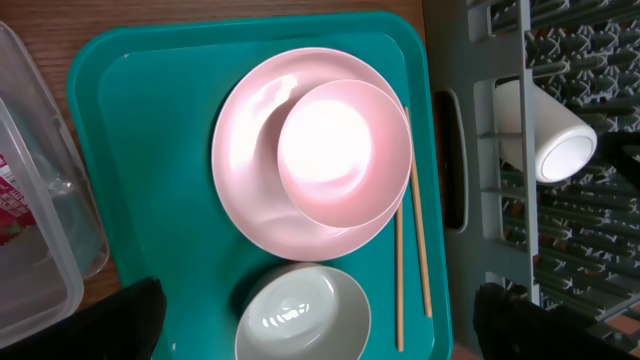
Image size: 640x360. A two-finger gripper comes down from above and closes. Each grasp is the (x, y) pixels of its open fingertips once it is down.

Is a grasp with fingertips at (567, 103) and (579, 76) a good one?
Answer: Yes

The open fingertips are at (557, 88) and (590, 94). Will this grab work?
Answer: Yes

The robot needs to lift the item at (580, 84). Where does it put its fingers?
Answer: [[558, 104], [588, 75]]

